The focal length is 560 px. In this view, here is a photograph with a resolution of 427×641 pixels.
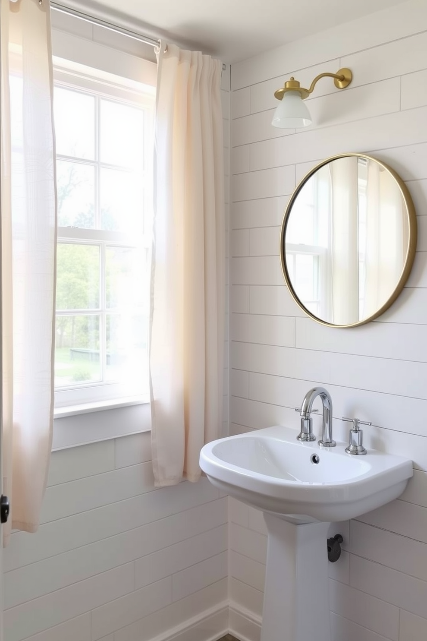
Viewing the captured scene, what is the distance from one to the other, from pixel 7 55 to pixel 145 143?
0.69 metres

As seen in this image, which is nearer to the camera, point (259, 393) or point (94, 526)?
point (94, 526)

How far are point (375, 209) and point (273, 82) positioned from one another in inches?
29.5

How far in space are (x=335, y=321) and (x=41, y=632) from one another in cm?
148

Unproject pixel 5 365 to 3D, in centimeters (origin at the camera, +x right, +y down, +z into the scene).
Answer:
(-62, 13, 167)

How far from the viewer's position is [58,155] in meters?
2.01

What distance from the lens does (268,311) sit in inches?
91.6

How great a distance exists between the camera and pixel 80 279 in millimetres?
2115

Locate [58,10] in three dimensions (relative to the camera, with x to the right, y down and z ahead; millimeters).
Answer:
(-516, -1035, 1865)

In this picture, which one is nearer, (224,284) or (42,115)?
(42,115)

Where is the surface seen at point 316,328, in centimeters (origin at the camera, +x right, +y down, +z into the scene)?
(40, 3, 215)

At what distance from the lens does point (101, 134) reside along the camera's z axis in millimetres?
2143

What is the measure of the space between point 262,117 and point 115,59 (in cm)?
64

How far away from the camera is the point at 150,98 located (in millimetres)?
2217

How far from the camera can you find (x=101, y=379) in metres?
2.18

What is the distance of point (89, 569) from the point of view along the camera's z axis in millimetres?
2009

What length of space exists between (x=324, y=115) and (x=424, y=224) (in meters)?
0.59

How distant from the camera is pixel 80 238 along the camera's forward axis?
208 centimetres

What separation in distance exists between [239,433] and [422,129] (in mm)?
1425

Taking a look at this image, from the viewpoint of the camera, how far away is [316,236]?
2119mm

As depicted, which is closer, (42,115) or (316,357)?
(42,115)
